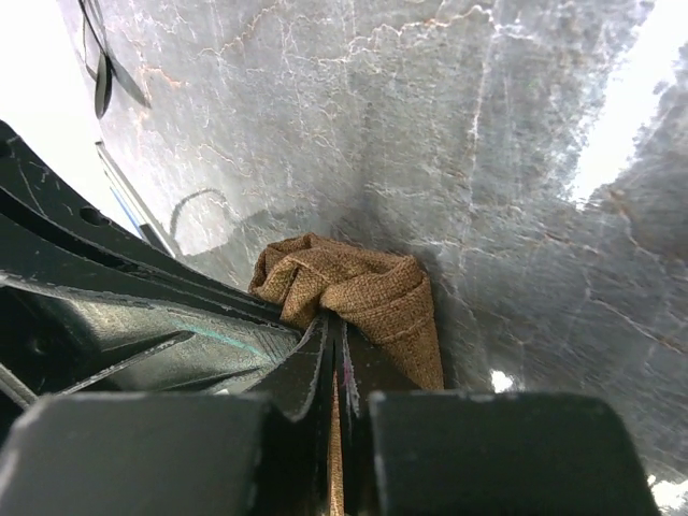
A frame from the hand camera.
The depth of the surface at x=313, y=122 is 14 cm.
Measured in 3D, the distance from the surface at x=577, y=183 to the surface at x=220, y=232 is 23 cm.
Of the two, the surface at x=481, y=294 and the surface at x=577, y=183, the one nearest the camera is the surface at x=577, y=183.
